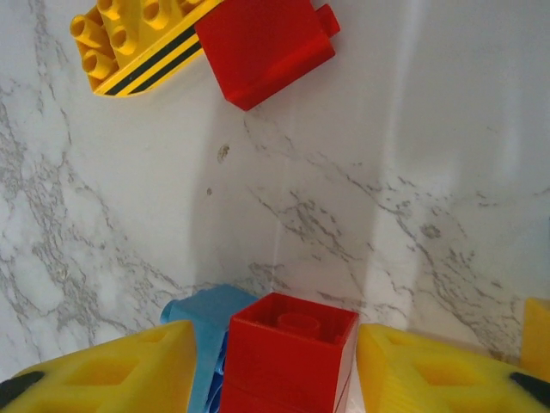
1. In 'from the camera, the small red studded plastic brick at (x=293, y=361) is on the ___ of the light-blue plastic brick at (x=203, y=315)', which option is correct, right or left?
right
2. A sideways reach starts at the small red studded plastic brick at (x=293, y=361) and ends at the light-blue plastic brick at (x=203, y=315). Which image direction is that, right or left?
left
